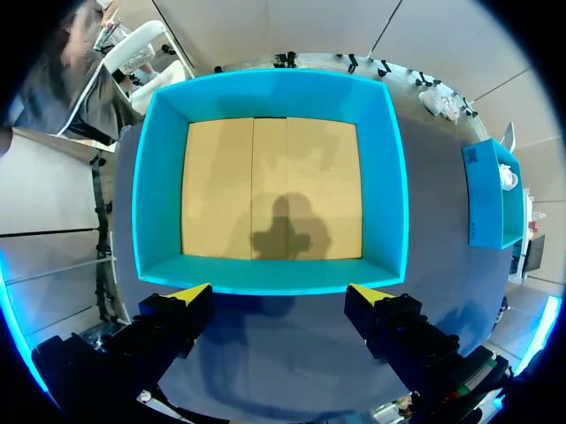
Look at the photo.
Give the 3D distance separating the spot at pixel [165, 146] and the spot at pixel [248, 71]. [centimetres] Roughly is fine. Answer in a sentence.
A string stretched from the spot at pixel [165, 146] to the spot at pixel [248, 71] would measure 18 cm.
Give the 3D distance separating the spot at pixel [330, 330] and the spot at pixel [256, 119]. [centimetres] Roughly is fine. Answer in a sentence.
A string stretched from the spot at pixel [330, 330] to the spot at pixel [256, 119] would measure 47 cm.
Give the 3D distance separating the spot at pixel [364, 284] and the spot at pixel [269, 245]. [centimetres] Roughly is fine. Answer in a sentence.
A string stretched from the spot at pixel [364, 284] to the spot at pixel [269, 245] would measure 19 cm.
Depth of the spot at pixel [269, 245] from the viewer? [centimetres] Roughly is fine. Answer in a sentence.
The camera is separated from the spot at pixel [269, 245] by 34 cm.
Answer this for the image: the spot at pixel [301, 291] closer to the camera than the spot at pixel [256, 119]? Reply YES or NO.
YES
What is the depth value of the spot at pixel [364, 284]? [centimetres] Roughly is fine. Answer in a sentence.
The scene depth at the spot at pixel [364, 284] is 20 cm.
